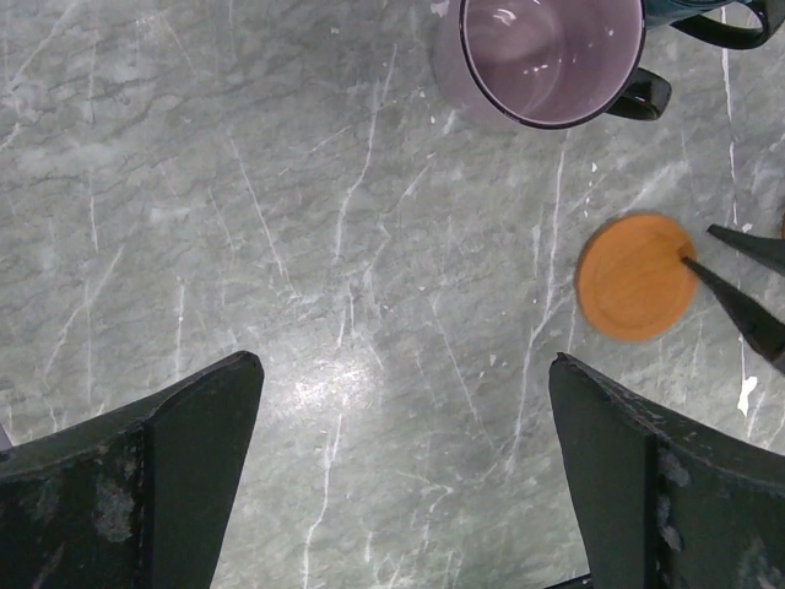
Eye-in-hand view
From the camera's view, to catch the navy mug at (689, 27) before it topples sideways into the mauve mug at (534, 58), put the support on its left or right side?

Left.

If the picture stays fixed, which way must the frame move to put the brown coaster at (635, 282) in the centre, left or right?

Right.

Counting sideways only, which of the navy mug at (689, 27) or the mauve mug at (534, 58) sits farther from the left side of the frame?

The navy mug.

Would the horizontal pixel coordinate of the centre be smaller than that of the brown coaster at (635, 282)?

Yes.

